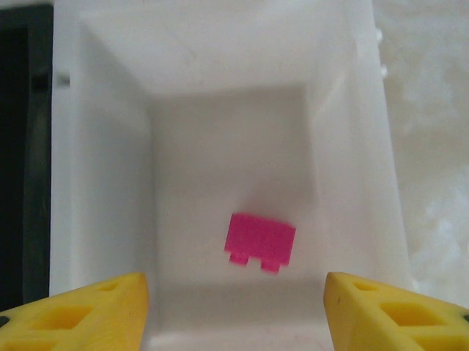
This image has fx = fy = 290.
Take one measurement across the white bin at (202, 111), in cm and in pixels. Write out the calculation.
True span ≈ 11.9 cm
Edges: (53, 175), (394, 175)
Apparent span = 394 - 53 = 341 px
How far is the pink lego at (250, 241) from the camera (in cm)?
13.6
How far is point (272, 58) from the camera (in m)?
0.145
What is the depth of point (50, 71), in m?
0.110
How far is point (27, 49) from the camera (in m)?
0.115
